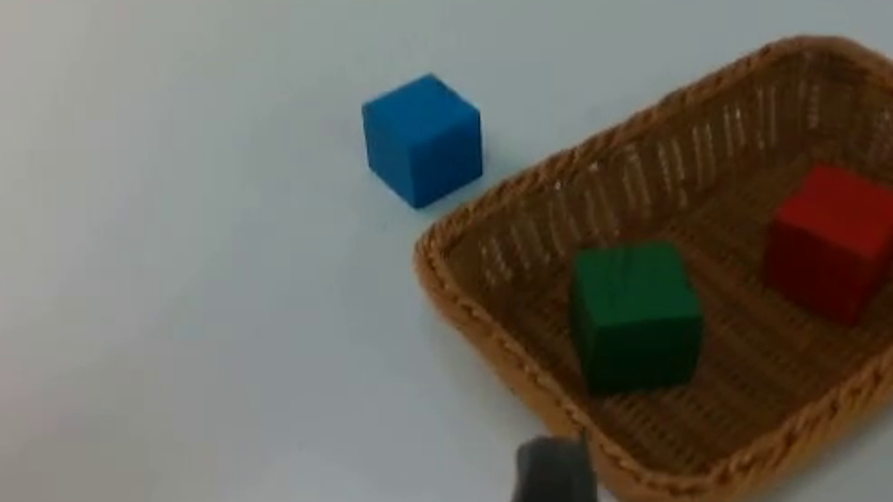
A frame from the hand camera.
- 120 mm: is the red cube located at (837, 232) wider than that? (Y/N)
- N
- Could you work out the distance between the green cube located at (638, 324) and the basket located at (694, 174), in mm?
- 149 mm
- Report the point-to-point distance between the red cube located at (837, 232) and the blue cube located at (422, 132). (in mm)
- 222 mm
- In the real world, how wide is the green cube located at (638, 324), in mm?
- 59 mm
- Range to the blue cube located at (422, 132), in mm?
- 610 mm
